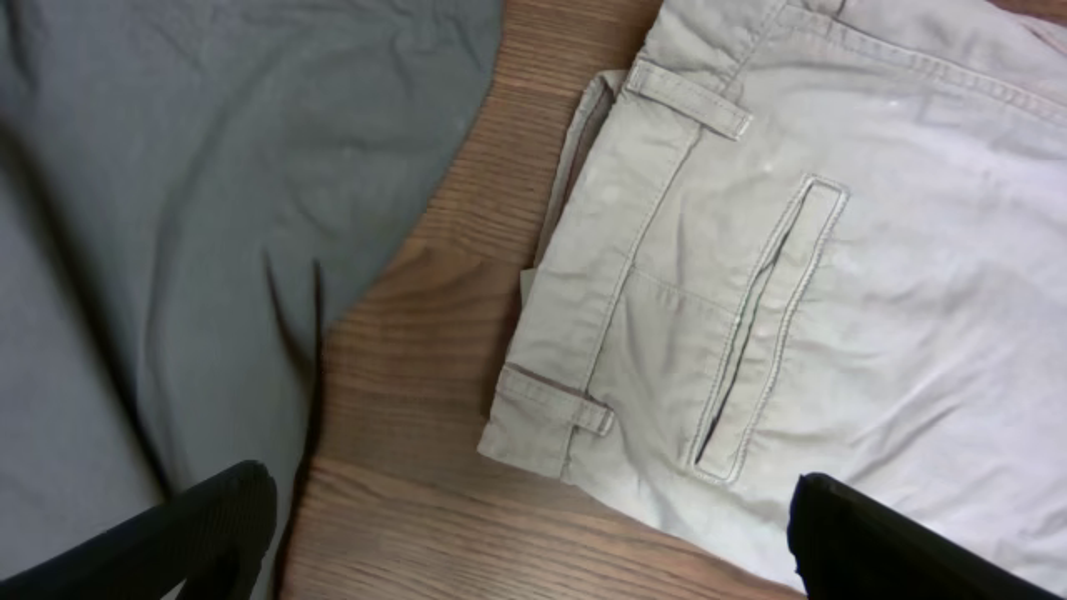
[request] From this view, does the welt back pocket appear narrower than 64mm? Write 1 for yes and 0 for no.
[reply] 1
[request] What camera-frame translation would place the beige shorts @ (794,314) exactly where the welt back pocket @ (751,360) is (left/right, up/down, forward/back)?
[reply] 22mm left, 23mm down, 2mm back
